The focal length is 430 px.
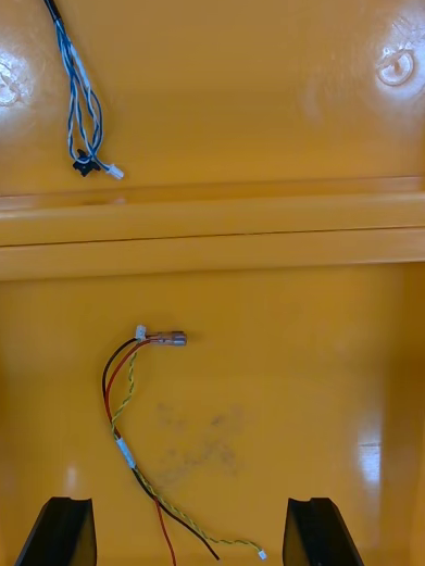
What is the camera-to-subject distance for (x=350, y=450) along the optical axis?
0.949 ft

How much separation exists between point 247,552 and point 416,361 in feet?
0.606

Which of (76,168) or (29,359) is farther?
(29,359)

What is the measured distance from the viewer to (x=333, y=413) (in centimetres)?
28.2

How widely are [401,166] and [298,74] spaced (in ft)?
0.248

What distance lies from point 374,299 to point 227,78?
5.95 inches

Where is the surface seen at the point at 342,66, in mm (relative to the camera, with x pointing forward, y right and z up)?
(230, 67, 112)

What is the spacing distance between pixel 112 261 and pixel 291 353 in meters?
0.136

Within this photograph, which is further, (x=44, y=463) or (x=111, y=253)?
(x=44, y=463)

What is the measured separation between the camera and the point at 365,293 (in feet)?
0.859

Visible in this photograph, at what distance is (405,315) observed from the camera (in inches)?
10.50

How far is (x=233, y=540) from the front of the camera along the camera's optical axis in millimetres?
304

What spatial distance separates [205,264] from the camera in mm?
188

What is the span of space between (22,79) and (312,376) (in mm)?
239

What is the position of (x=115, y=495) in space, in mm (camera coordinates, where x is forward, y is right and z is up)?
(292, -68, -151)

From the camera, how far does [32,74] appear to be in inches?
8.84

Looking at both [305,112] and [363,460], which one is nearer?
[305,112]

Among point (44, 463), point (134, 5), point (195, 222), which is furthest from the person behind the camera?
point (44, 463)

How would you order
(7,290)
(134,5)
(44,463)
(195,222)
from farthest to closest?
1. (44,463)
2. (7,290)
3. (134,5)
4. (195,222)

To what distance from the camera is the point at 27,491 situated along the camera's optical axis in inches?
11.39

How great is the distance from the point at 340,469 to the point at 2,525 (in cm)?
24.6

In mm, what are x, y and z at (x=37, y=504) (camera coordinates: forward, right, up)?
(292, -125, -159)

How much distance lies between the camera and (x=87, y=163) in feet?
0.764
